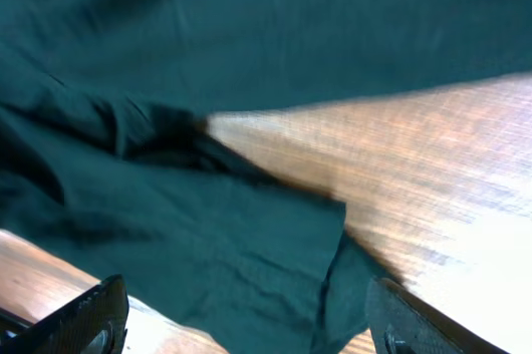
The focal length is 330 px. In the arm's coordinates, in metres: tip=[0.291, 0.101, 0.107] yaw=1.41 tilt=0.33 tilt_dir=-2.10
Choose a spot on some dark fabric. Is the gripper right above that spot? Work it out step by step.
Dark fabric: at (88, 73)
Where the gripper would land: (314, 171)
Gap right in the picture ~ -0.168 m
Gap up in the picture ~ 0.058 m
Picture right, in the arm's axes = (cos(yaw), sin(yaw)) = (cos(1.41), sin(1.41)) = (0.160, 0.987)
Picture up, in the arm's axes = (-sin(yaw), cos(yaw)) = (-0.987, 0.160)
Move = gap right * picture right + gap up * picture up = -0.168 * (0.160, 0.987) + 0.058 * (-0.987, 0.160) = (-0.084, -0.157) m
Target = tip + move = (0.291, 0.101) + (-0.084, -0.157) = (0.207, -0.056) m
Length of the move = sqrt((-0.084)**2 + (-0.157)**2) = 0.178 m
Lined up (within 0.02 m)? 0.178 >= 0.02, so no
